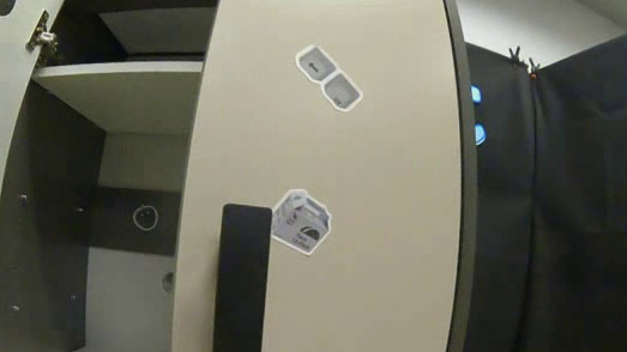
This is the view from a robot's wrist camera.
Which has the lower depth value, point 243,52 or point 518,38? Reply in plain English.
The nearer one is point 243,52.
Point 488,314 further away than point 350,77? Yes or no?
yes
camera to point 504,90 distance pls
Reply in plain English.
About 1053 mm.
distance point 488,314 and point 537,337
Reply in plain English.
Roughly 176 mm.
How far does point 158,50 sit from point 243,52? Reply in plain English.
That's roughly 406 mm.
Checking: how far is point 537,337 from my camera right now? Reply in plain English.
Looks like 844 mm.
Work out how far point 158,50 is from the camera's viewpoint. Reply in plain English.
I'd say 630 mm.
